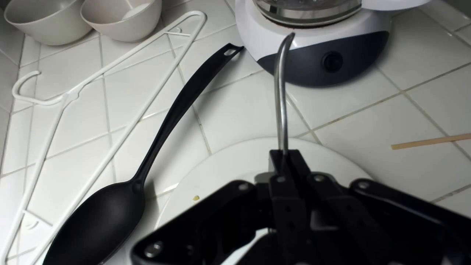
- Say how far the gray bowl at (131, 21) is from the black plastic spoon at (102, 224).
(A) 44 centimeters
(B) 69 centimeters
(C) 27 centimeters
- (C)
